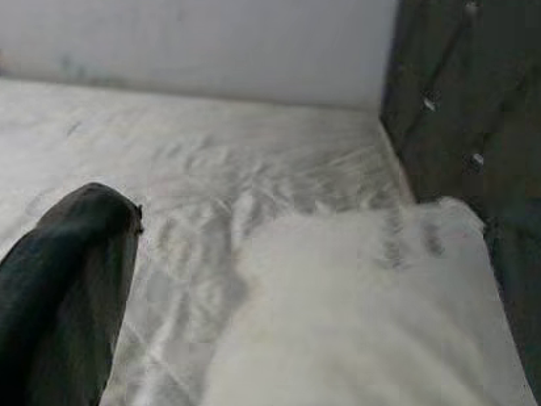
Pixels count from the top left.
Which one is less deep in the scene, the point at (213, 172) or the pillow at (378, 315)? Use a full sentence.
Checking the point at (213, 172) against the pillow at (378, 315), the one with less depth is the pillow at (378, 315).

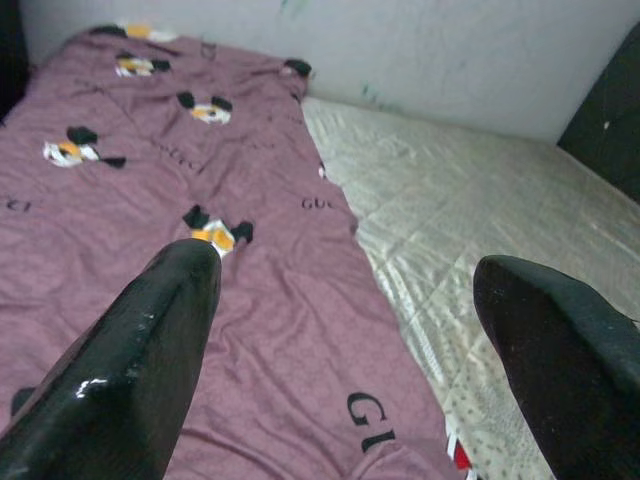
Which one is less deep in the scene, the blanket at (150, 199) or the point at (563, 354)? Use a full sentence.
Checking the blanket at (150, 199) against the point at (563, 354), the one with less depth is the point at (563, 354).

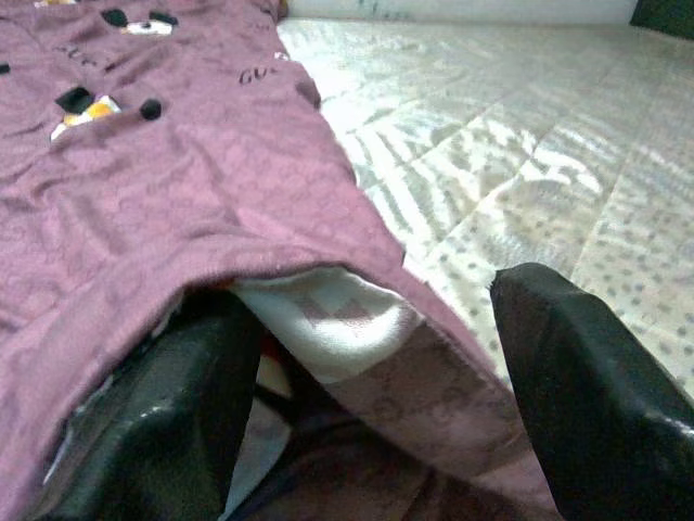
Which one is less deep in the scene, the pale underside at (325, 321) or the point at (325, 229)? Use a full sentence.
Checking the pale underside at (325, 321) against the point at (325, 229), the one with less depth is the pale underside at (325, 321).

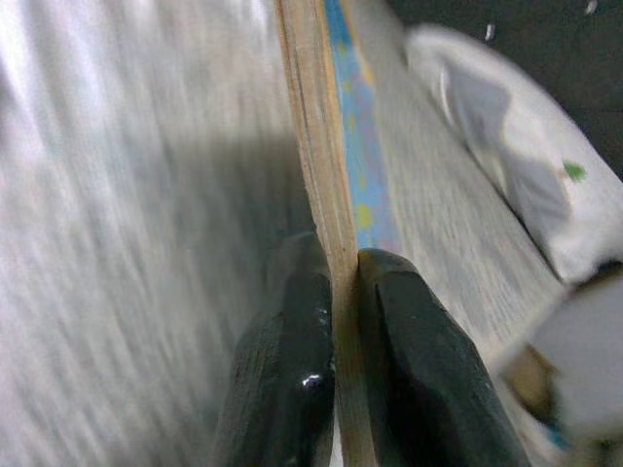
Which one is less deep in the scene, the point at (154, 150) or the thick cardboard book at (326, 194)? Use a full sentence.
Checking the point at (154, 150) against the thick cardboard book at (326, 194), the one with less depth is the thick cardboard book at (326, 194).

